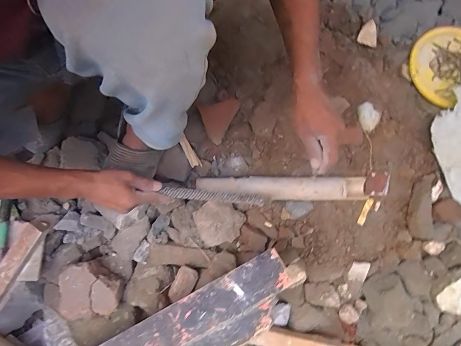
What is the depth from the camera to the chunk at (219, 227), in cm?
62.4
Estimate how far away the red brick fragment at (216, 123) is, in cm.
63.4
